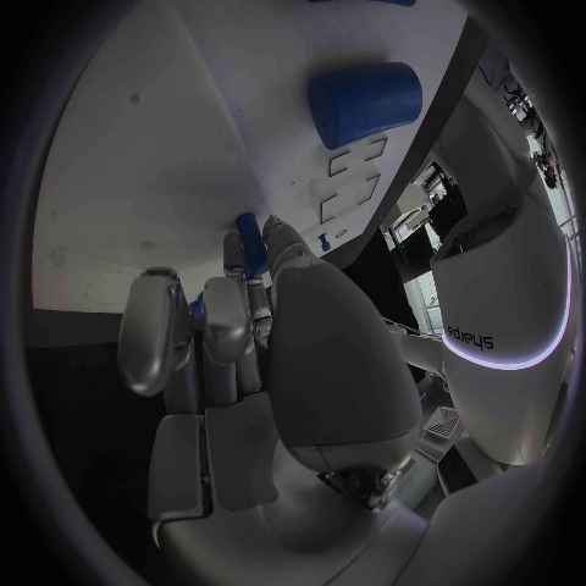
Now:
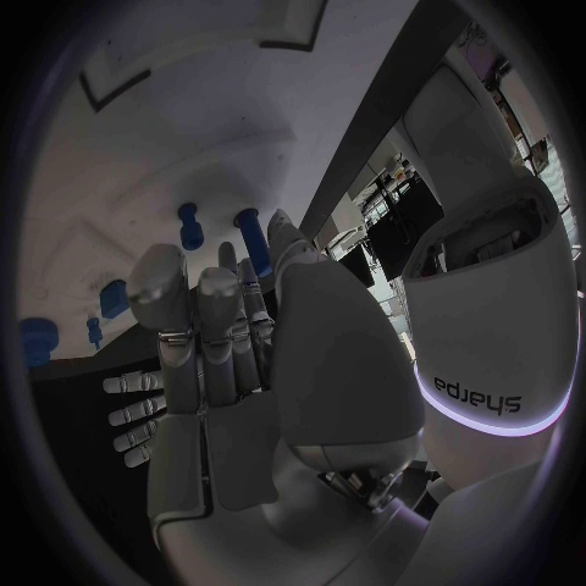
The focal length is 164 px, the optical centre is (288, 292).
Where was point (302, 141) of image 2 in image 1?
[368, 201]
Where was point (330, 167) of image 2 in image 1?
[383, 201]
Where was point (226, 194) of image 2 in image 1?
[337, 227]
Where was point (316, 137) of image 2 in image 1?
[374, 197]
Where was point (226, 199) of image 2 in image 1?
[337, 228]
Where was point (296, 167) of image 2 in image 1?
[365, 209]
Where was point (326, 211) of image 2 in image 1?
[384, 216]
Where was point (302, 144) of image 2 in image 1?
[368, 202]
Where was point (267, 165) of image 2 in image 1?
[354, 214]
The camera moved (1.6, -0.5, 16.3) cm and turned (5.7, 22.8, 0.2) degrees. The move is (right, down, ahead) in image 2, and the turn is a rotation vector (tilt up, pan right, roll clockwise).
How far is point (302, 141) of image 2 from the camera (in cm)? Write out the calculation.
Match in image 1: (368, 201)
Lens distortion: too large to triangulate
Depth by eye ≈ 9.1 cm
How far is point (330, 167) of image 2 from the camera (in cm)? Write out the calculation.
Match in image 1: (383, 201)
Lens distortion: too large to triangulate
Depth by eye ≈ 13.8 cm
